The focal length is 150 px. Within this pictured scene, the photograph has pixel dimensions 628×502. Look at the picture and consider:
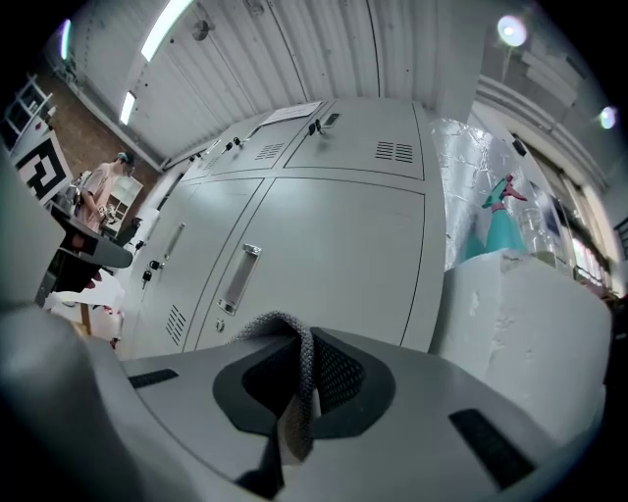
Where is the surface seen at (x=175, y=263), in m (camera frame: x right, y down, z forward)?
(-0.327, 0.021, 0.277)

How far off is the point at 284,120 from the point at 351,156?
36.8 centimetres

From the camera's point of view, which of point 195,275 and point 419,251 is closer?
point 419,251

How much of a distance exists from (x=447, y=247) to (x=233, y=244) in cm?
38.7

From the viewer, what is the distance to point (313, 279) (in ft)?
0.589

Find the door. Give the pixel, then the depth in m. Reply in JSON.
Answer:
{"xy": [334, 244], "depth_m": 0.190}

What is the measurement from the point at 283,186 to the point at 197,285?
0.241 metres

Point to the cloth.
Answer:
[307,371]

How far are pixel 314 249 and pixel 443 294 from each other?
172 millimetres

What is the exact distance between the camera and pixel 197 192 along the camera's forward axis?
0.370 metres

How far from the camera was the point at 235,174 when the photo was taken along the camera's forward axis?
1.099 feet

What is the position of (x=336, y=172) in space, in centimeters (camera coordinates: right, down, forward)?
(4.0, -14.4, 23.9)

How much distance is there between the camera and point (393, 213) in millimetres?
184

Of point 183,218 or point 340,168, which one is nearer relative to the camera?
point 340,168

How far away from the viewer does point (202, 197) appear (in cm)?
34.4

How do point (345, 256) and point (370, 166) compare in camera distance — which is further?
point (370, 166)

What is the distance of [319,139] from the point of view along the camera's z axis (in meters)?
0.296

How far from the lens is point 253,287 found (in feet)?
0.647

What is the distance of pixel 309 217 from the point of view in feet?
0.708
